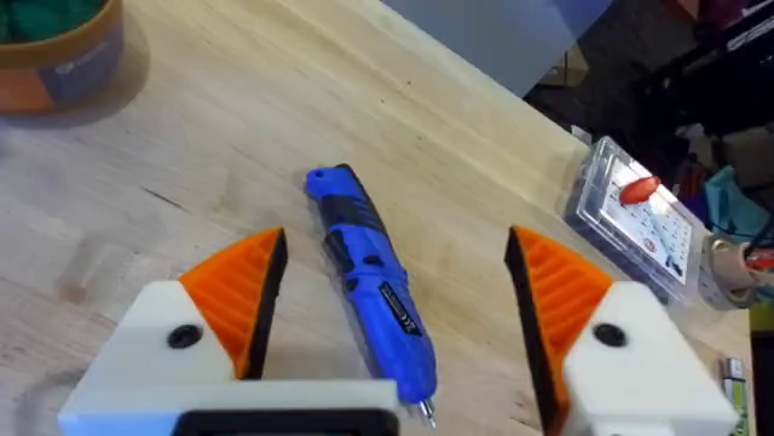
How much jaw opening does the screwdriver require?
5.3 centimetres

how long is the thing, the screwdriver
20.4 centimetres

